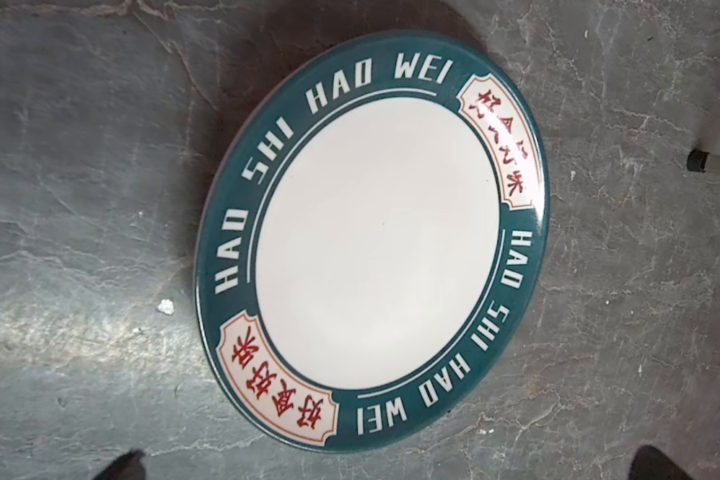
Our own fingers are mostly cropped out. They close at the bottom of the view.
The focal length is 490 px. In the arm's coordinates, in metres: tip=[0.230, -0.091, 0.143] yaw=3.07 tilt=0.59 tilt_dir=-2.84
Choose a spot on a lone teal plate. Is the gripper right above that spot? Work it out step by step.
Lone teal plate: pixel (374, 243)
Spot straight below the gripper: (235, 272)
Gap right in the picture ≈ 0.070 m
Gap up in the picture ≈ -0.007 m, ignoring height (the point only appears above the landing spot because of the viewpoint)
Picture right, in the arm's axes = (cos(yaw), sin(yaw)) = (cos(3.07), sin(3.07)) = (-0.997, 0.072)
Picture up, in the arm's axes = (-sin(yaw), cos(yaw)) = (-0.072, -0.997)
Move = gap right · picture right + gap up · picture up = 0.070 · (-0.997, 0.072) + (-0.007) · (-0.072, -0.997) = (-0.069, 0.012) m
New position = tip + move = (0.230, -0.091) + (-0.069, 0.012) = (0.161, -0.079) m
Length of the move = √((-0.069)² + 0.012²) = 0.070 m
Lined up (within 0.02 m)? 0.070 ≥ 0.02, so no
